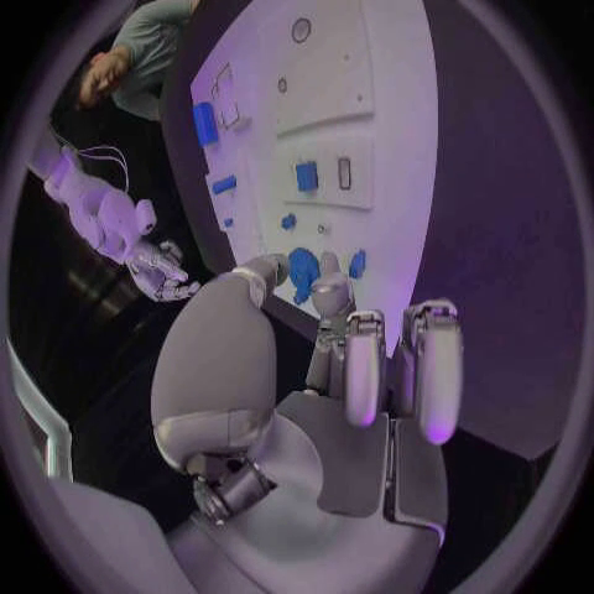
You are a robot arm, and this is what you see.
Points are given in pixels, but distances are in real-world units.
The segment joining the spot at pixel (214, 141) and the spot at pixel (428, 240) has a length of 325 millimetres.
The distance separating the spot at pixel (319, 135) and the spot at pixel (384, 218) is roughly 90 millimetres.
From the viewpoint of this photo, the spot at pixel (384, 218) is 141 millimetres away.
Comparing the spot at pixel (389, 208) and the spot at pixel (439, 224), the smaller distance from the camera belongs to the spot at pixel (439, 224).
